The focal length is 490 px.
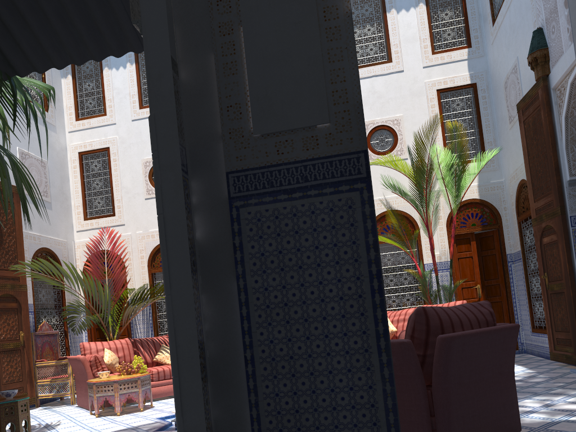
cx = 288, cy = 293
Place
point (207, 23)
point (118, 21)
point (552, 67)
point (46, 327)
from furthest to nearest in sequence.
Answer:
point (46, 327) → point (552, 67) → point (118, 21) → point (207, 23)

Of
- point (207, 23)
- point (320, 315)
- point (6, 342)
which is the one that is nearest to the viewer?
point (320, 315)

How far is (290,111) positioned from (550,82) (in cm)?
359

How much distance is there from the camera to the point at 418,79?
6132mm

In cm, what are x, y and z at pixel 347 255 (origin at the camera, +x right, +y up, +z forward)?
(19, 12, 158)

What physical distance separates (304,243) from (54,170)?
6074 millimetres

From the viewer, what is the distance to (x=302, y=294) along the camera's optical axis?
1603 millimetres

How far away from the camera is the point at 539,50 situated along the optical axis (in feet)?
13.8

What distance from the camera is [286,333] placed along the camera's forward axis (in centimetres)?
161

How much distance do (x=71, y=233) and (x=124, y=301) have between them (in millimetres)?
1195

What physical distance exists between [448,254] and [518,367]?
5.84ft

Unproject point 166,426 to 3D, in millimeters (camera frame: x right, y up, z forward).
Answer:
(-902, -984, 3651)

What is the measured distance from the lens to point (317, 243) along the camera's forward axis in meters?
1.60

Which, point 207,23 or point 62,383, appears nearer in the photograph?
point 207,23

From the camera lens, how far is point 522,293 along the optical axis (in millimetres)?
5663

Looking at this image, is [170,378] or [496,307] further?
[496,307]

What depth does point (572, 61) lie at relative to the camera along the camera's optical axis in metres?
3.75

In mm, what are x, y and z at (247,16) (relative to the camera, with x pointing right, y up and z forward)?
(-136, 936, 1664)

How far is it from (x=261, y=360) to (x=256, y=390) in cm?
10

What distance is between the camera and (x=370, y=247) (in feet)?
5.16

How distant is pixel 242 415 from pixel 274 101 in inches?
41.3

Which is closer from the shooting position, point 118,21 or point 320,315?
point 320,315

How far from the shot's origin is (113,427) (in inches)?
151
